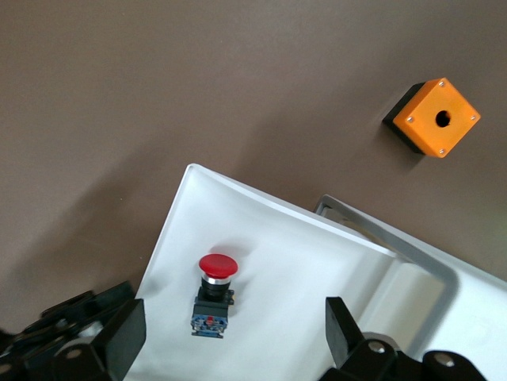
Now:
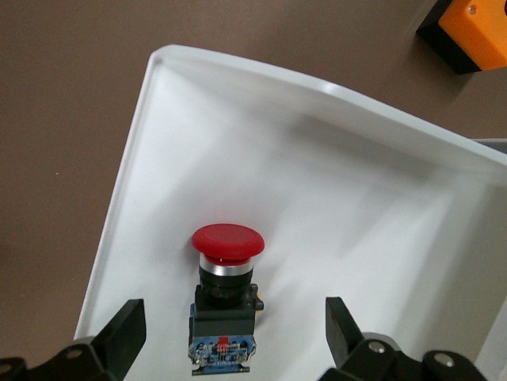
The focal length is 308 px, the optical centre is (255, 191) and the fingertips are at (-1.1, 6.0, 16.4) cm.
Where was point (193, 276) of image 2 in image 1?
[198, 281]
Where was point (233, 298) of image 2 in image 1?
[217, 296]
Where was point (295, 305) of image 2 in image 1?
[256, 306]
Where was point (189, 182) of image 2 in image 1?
[203, 232]
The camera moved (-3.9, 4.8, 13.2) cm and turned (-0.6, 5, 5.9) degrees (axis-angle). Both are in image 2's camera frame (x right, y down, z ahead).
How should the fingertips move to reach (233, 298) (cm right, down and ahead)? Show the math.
In image 1: (217, 296)
Lens distortion: small
With the camera's turn undone = (217, 296) rotated by (0.6, -5, -5.9) degrees = (201, 299)
Parallax in x = 201 − 233 = -32 px
Pixels from centre = 201 − 255 = -54 px
Depth = (focal length × move right − pixels from centre × move ahead) ÷ parallax = (308 × (-3.9) − (-54) × 13.2) ÷ (-32) = (-1201.2 − (-712.8)) ÷ (-32) = -488.4 ÷ (-32) = 15.3 cm
Right of the camera = (x − centre x) × depth ÷ focal length = (233 − 255) × 15.3 ÷ 308 = -1.1 cm
Down from the camera = (y − centre y) × depth ÷ focal length = (298 − 191) × 15.3 ÷ 308 = 5.3 cm
From the fingertips = (right, down, depth) − fingertips = (-1.1, 5.3, 15.3) − (-1.1, 6.0, 16.4) = (0.0, -0.7, -1.1) cm
Is that point where the fingertips would close? yes
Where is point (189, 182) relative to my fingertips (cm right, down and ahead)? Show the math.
In image 1: (203, 232)
Lens distortion: small
With the camera's turn undone = (203, 232) rotated by (0.6, -5, -5.9) degrees = (179, 236)
Parallax in y = 236 − 182 = 54 px
Pixels from centre = 236 − 191 = 45 px
Depth = (focal length × move down − pixels from centre × move ahead) ÷ parallax = (308 × 4.8 − 45 × 13.2) ÷ 54 = (1478.4 − 594) ÷ 54 = 884.4 ÷ 54 = 16.4 cm
Right of the camera = (x − centre x) × depth ÷ focal length = (189 − 255) × 16.4 ÷ 308 = -3.5 cm
Down from the camera = (y − centre y) × depth ÷ focal length = (182 − 191) × 16.4 ÷ 308 = -0.5 cm
From the fingertips = (right, down, depth) − fingertips = (-3.5, -0.5, 16.4) − (-1.1, 6.0, 16.4) = (-2.4, -6.5, 0.0) cm
Is that point where the fingertips would close? no
